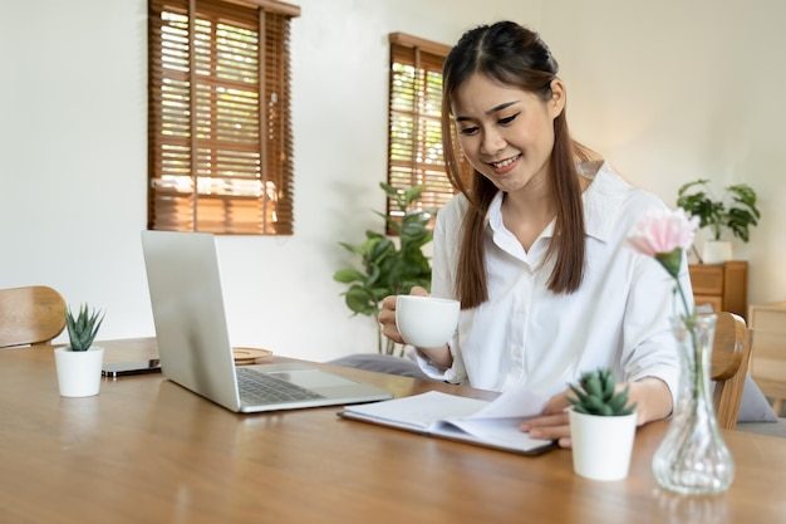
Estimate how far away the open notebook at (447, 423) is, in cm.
108.5
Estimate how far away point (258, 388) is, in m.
1.304
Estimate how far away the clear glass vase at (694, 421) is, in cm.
81.9
